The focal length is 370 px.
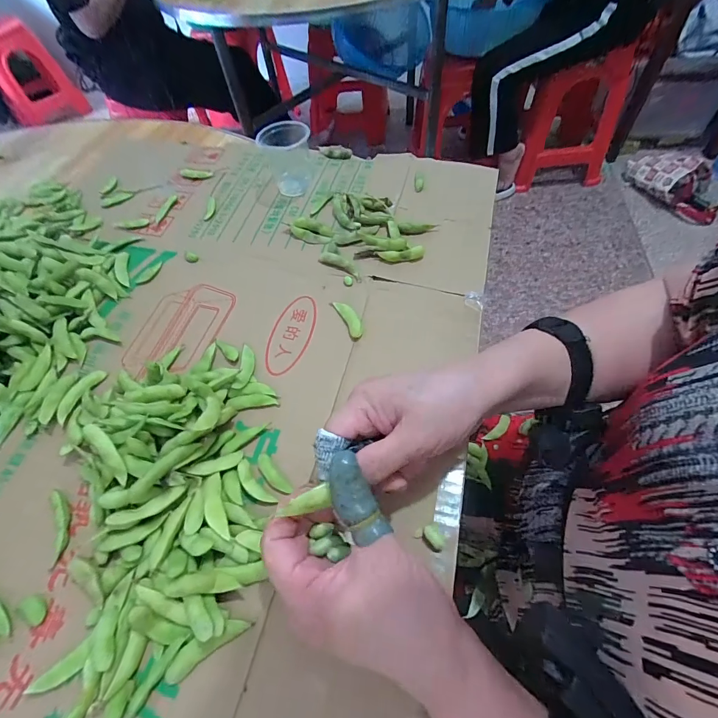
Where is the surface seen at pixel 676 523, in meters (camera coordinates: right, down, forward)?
(0.178, 0.092, 0.217)

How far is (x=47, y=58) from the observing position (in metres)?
1.824

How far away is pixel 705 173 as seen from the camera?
1311 mm

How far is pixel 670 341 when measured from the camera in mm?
288

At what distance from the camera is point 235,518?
0.903ft

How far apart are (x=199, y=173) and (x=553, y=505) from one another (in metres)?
0.597

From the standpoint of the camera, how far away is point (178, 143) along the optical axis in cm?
57.6

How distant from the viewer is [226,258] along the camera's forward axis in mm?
438

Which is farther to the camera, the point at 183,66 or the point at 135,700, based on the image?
the point at 183,66

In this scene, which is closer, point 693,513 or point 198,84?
point 693,513

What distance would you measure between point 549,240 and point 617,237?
229mm

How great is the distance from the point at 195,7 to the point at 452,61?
778mm

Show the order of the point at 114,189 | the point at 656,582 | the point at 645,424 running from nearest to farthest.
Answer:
the point at 656,582 < the point at 645,424 < the point at 114,189

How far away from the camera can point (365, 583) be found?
194 millimetres

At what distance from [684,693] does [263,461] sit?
268 millimetres

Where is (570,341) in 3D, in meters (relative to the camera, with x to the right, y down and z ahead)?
(0.155, -0.013, 0.279)

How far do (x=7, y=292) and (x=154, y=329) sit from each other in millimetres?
141

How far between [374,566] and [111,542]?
20.1cm

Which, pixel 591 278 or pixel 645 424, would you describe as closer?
pixel 645 424

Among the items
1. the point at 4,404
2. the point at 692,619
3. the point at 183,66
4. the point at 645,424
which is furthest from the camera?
the point at 183,66

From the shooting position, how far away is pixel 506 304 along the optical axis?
1.247 meters

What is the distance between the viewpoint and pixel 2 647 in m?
0.248

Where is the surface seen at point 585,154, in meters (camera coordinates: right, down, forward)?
(0.862, -0.782, 1.438)
